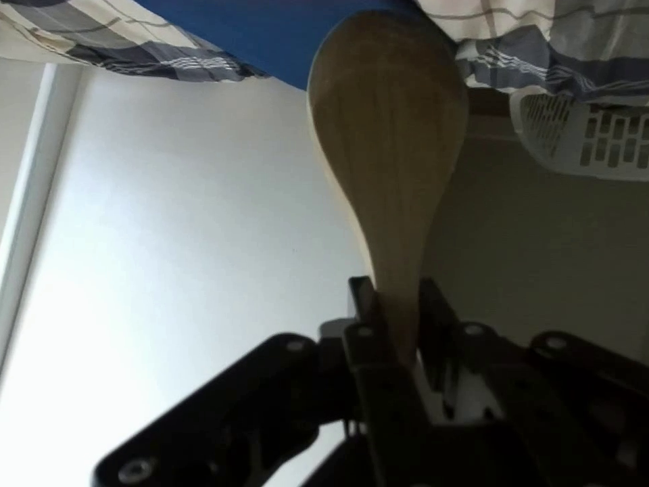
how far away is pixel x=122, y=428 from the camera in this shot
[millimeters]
1151

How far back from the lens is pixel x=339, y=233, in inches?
42

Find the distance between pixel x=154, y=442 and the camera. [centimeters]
9

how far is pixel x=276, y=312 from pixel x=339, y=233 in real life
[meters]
0.22

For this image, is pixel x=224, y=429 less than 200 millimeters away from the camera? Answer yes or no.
Yes.

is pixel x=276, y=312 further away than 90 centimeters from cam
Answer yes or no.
Yes.

